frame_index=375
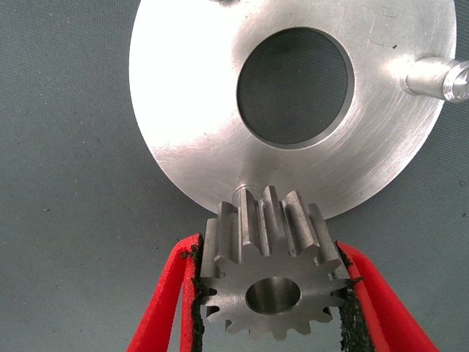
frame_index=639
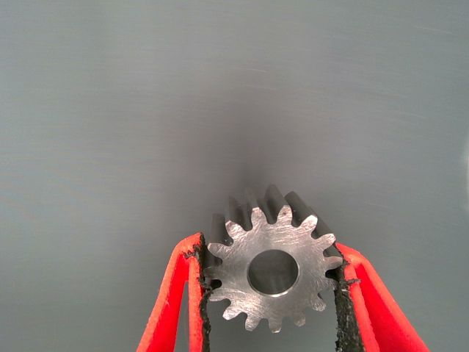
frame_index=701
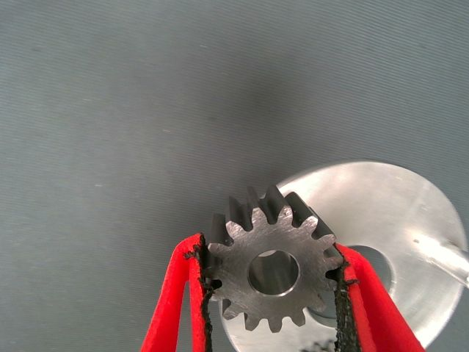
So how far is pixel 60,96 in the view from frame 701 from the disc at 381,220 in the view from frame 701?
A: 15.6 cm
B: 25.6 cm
A
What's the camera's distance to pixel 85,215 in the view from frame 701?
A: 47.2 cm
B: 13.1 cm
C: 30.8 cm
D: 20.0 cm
B
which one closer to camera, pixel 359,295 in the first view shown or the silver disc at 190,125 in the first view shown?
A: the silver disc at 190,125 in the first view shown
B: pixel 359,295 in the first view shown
B
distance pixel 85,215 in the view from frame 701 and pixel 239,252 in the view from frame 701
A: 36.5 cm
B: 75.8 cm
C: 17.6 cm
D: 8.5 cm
D
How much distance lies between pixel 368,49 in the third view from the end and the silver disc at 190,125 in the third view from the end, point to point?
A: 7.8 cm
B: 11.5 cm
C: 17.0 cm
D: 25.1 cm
A
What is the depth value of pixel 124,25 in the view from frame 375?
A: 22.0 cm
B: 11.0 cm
B
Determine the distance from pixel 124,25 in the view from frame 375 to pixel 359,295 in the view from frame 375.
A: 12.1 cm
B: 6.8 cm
A
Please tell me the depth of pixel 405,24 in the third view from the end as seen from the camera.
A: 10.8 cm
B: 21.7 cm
A
